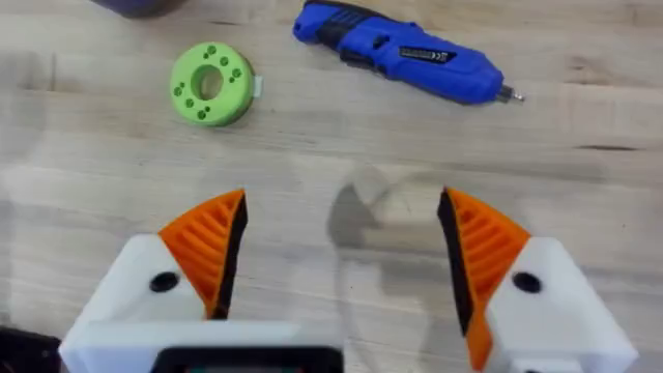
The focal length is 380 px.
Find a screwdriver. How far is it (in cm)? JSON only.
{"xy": [404, 54], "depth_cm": 34.4}
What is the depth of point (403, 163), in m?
0.383
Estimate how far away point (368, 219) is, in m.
0.388
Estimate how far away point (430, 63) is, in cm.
34.1
